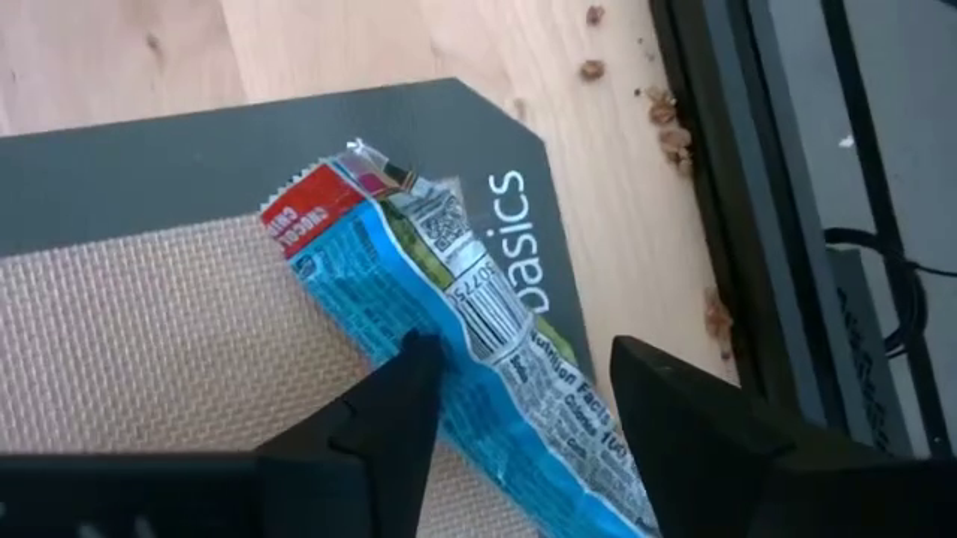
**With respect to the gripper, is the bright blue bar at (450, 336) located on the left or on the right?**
I'm going with left.

